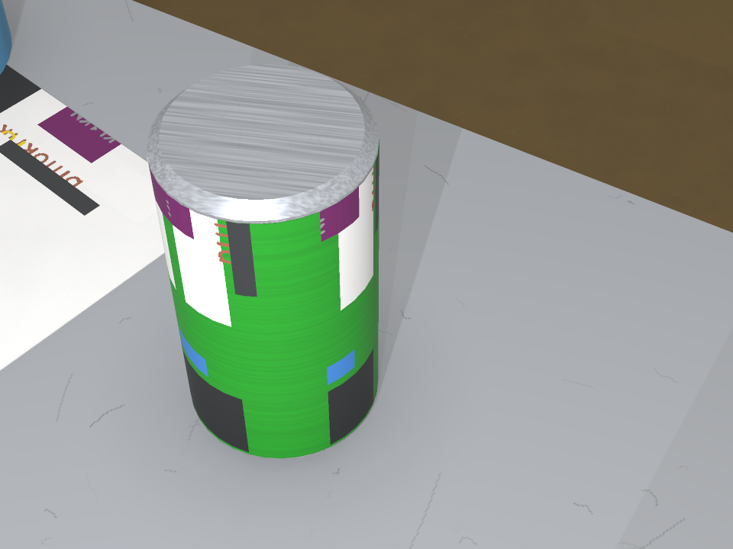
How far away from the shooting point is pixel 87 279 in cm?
47.1

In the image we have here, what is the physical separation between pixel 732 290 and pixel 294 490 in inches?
7.31

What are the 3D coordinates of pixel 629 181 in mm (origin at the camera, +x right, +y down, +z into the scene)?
(332, -118, 1549)

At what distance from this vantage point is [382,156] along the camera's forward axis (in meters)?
0.518

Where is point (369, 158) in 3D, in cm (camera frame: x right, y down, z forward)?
(0.1, -3.2, 34.1)

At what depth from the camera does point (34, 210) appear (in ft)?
1.630

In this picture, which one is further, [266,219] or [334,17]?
[334,17]

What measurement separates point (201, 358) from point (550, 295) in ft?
0.482

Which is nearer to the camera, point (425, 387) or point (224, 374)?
point (224, 374)

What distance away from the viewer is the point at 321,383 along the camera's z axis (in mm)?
386

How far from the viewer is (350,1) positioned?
71.17 inches

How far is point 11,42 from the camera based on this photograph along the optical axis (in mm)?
569

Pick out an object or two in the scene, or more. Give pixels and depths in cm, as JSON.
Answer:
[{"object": "can", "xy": [272, 254], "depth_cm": 33.7}]

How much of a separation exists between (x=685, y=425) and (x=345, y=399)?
121 mm

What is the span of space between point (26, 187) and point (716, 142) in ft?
4.101

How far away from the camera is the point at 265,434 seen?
0.401 m

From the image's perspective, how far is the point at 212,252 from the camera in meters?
0.340

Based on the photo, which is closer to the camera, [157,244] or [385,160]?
[157,244]
